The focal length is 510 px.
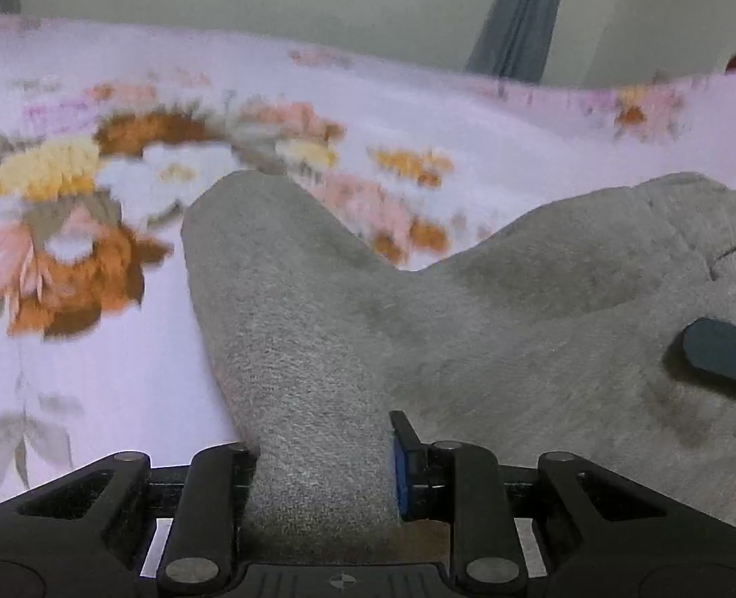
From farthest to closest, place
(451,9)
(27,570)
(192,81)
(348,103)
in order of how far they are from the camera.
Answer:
(451,9) > (348,103) > (192,81) > (27,570)

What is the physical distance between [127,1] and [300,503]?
1772 mm

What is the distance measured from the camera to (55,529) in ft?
0.200

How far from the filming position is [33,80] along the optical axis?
0.518 m

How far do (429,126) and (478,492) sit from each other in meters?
0.651

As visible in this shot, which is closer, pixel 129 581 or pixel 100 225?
pixel 129 581

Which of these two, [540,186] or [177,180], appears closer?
[177,180]

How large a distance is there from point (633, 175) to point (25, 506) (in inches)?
32.03

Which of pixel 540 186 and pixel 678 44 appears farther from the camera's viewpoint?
pixel 678 44

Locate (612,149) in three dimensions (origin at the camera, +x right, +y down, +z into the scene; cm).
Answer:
(41.2, -24.8, 76.6)

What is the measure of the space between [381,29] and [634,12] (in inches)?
39.21

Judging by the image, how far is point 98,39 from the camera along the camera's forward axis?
2.373 ft

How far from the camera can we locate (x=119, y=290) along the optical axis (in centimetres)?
28.2

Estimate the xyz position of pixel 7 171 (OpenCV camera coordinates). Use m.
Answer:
(-0.298, -0.107, 0.341)

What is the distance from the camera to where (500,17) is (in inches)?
63.13

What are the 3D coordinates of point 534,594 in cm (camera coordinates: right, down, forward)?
(2.3, 3.9, 5.8)

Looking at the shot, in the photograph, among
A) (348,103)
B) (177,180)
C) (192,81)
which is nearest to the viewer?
(177,180)

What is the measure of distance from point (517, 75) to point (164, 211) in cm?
167.5

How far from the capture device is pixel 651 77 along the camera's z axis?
150.9cm

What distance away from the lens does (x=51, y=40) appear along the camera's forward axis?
67.3 centimetres

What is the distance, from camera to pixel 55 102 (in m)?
0.475

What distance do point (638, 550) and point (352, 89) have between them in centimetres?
76.6

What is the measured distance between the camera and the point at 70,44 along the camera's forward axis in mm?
670
